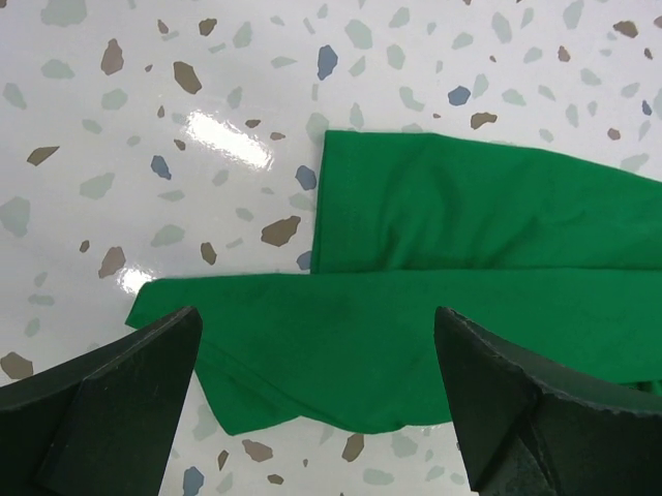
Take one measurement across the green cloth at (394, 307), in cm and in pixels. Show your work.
True span ≈ 18.5 cm
Opposite edges: (393, 134), (395, 427)
Span in the image = sqrt((395 - 393)^2 + (427 - 134)^2) = 293 px
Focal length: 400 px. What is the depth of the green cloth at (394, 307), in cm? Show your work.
Distance from the camera = focal length * true span / span in the image = 400 * 18.5 / 293 = 25.3 cm
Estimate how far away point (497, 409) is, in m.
0.094
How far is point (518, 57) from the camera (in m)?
0.267
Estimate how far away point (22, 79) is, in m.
0.226
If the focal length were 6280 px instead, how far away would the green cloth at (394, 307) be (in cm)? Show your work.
Distance from the camera = focal length * true span / span in the image = 6280 * 18.5 / 293 = 396.5 cm
